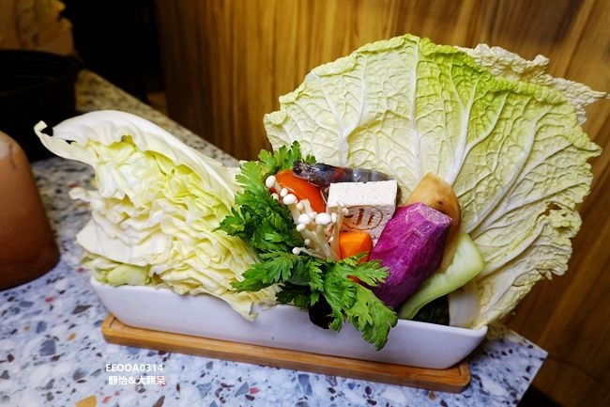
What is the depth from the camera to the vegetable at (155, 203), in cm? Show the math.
Edge pixels: (35, 127), (273, 302)
Physical span across the line of sight ≈ 22.8 cm
Span in pixels = sqrt((273 - 35)^2 + (302 - 127)^2) = 295 px
Focal length ≈ 410 px
Distance from the camera = focal length * physical span / span in pixels = 410 * 22.8 / 295 = 31.7 cm
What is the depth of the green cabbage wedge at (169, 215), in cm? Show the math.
Edge pixels: (35, 127), (273, 301)
Physical span across the line of sight ≈ 22.8 cm
Span in pixels = sqrt((273 - 35)^2 + (301 - 127)^2) = 295 px
Distance from the camera = focal length * physical span / span in pixels = 410 * 22.8 / 295 = 31.7 cm
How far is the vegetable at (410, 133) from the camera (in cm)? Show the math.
Edge pixels: (328, 62), (565, 271)
Physical span across the line of sight ≈ 24.6 cm
Span in pixels = sqrt((565 - 328)^2 + (271 - 62)^2) = 316 px
Distance from the camera = focal length * physical span / span in pixels = 410 * 24.6 / 316 = 31.9 cm
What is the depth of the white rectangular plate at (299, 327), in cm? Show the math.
Edge pixels: (104, 305), (474, 350)
Physical span across the line of sight ≈ 31.0 cm
Span in pixels = sqrt((474 - 104)^2 + (350 - 305)^2) = 373 px
Distance from the camera = focal length * physical span / span in pixels = 410 * 31.0 / 373 = 34.1 cm
